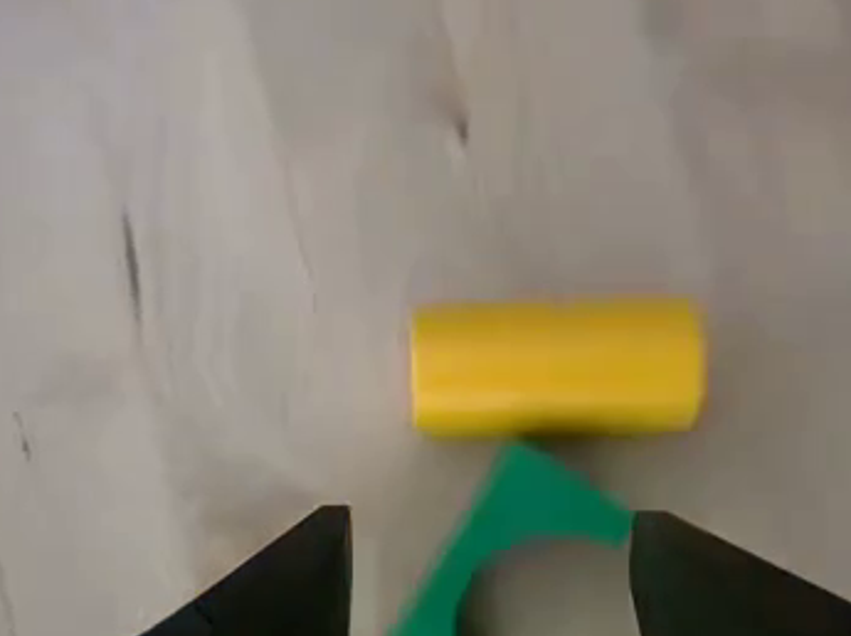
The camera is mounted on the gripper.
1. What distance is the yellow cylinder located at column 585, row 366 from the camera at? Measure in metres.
0.164 metres.
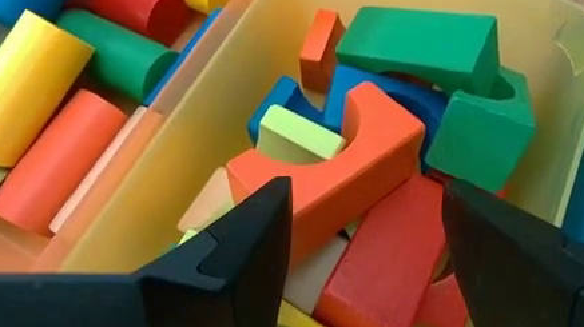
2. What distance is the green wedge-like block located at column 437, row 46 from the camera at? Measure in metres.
0.165 metres.
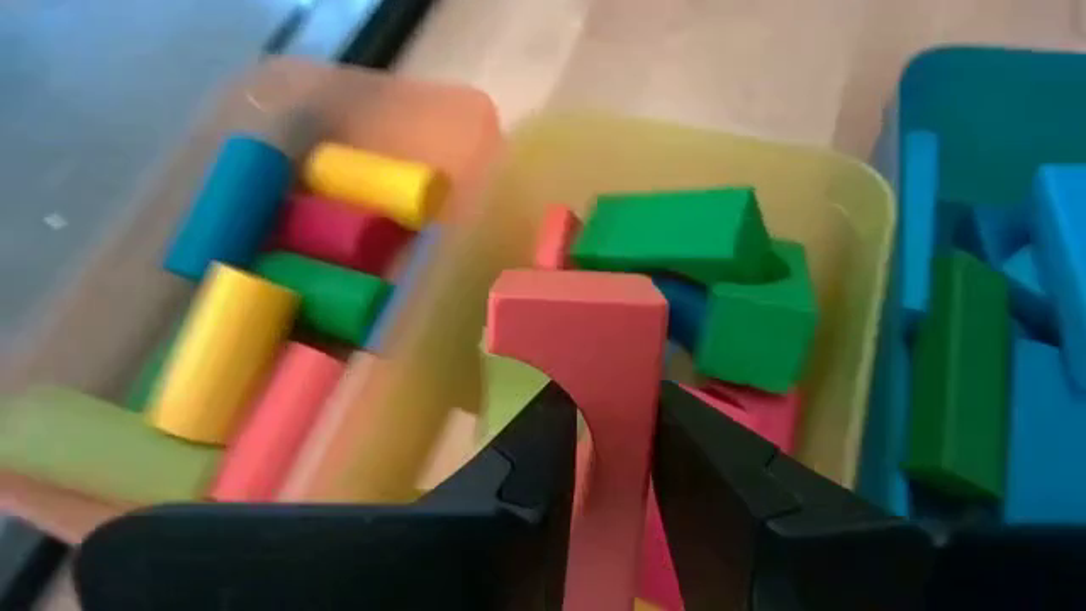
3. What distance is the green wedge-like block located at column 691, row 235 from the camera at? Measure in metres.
0.176 metres.
